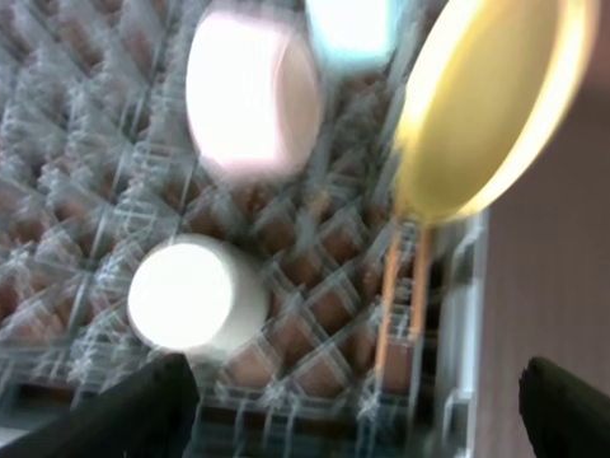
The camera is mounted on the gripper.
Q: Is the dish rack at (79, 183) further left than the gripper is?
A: yes
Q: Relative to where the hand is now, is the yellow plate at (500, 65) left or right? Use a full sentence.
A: Relative to the end effector, the yellow plate at (500, 65) falls on the right.
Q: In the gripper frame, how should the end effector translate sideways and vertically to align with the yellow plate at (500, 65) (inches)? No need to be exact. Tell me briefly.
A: It's 4 inches to the right and 2 inches up.
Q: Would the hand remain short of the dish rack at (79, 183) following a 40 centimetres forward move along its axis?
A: no
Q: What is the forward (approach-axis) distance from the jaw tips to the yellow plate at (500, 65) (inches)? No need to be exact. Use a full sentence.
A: Moving straight along its axis, the tool tip reaches the level of the yellow plate at (500, 65) after 9 inches.
